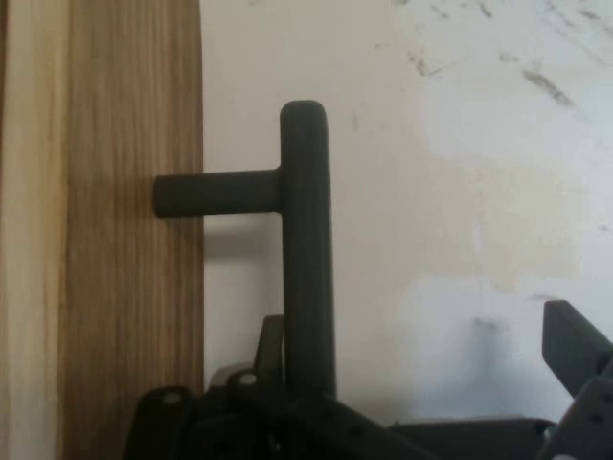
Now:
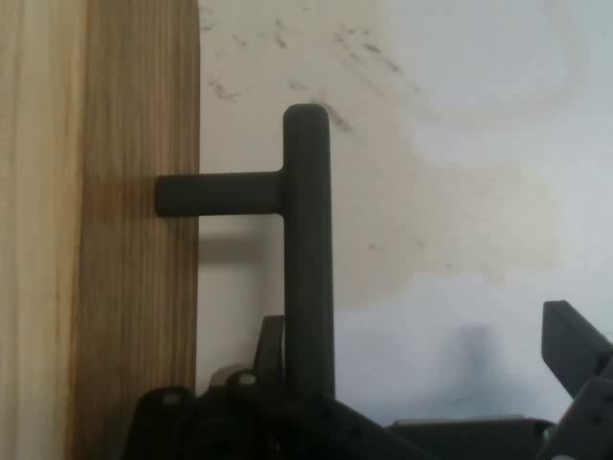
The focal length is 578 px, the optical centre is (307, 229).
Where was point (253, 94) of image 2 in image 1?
[459, 68]
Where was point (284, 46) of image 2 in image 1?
[492, 15]
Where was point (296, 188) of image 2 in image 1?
moved
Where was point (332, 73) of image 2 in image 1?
[547, 42]
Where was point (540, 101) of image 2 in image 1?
out of view
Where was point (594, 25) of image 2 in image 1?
out of view
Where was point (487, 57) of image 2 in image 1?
out of view
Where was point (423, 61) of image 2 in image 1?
out of view
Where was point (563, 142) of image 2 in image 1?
out of view
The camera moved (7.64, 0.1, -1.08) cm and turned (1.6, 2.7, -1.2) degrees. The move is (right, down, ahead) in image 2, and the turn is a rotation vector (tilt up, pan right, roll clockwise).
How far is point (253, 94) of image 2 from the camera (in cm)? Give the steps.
In image 1: (459, 68)
Lens distortion: small
With the camera's turn undone = (459, 68) rotated by (-1.6, -2.7, 1.2) degrees = (432, 90)
Parallax in x = 432 − 253 = 179 px
Pixels from centre = 432 − 307 = 125 px
Depth = (focal length × move right − pixels from centre × move ahead) ÷ parallax = (578 × 7.64 − 125 × (-1.08)) ÷ 179 = (4415.92 − (-135)) ÷ 179 = 4550.92 ÷ 179 = 25.4 cm
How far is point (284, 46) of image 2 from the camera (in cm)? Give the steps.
In image 1: (492, 15)
Lens distortion: small
With the camera's turn undone = (492, 15) rotated by (-1.6, -2.7, 1.2) degrees = (465, 40)
Parallax in x = 465 − 284 = 181 px
Pixels from centre = 465 − 307 = 158 px
Depth = (focal length × move right − pixels from centre × move ahead) ÷ parallax = (578 × 7.64 − 158 × (-1.08)) ÷ 181 = (4415.92 − (-170.64)) ÷ 181 = 4586.56 ÷ 181 = 25.3 cm
